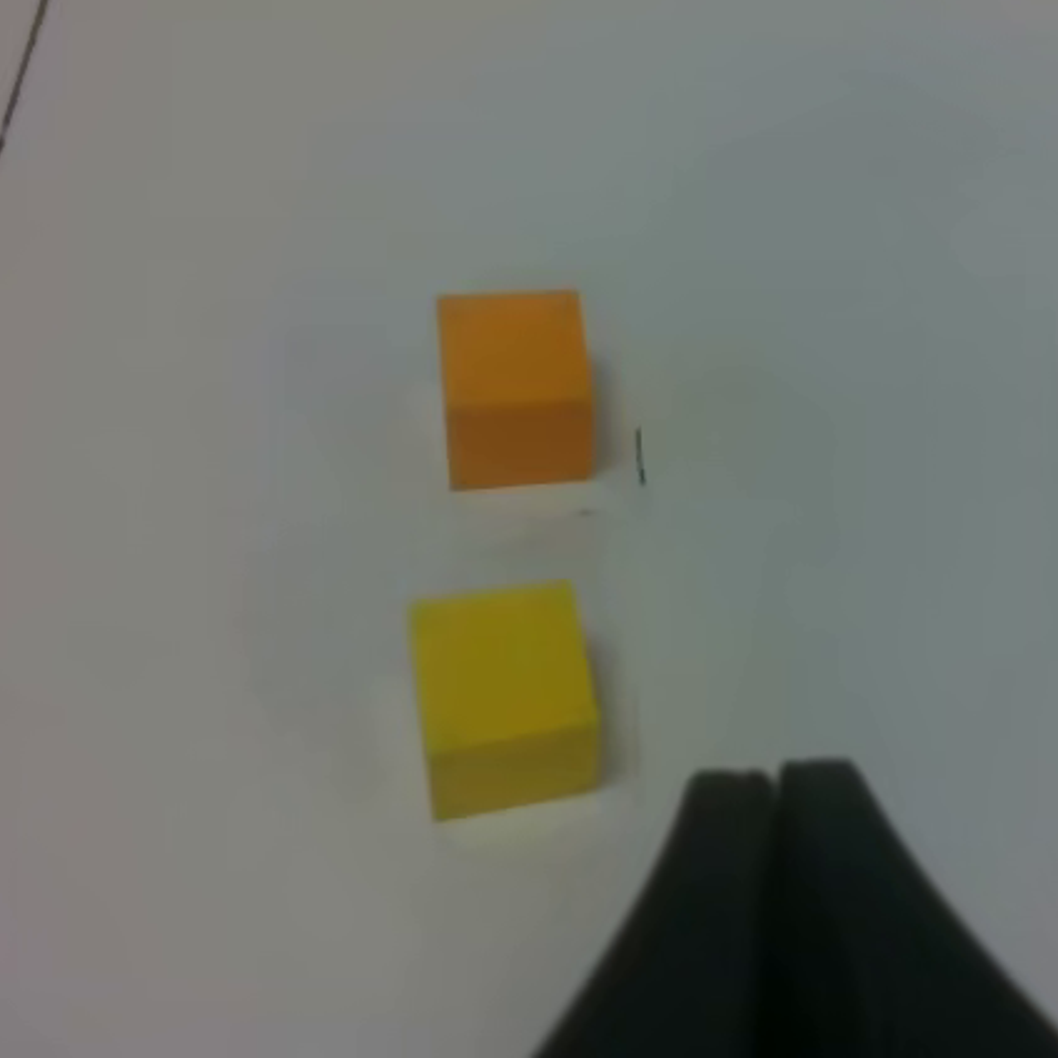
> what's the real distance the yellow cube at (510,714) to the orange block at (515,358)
109 mm
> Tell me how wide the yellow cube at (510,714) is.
40 mm
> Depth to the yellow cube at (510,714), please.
359 mm
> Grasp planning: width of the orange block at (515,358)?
40 mm
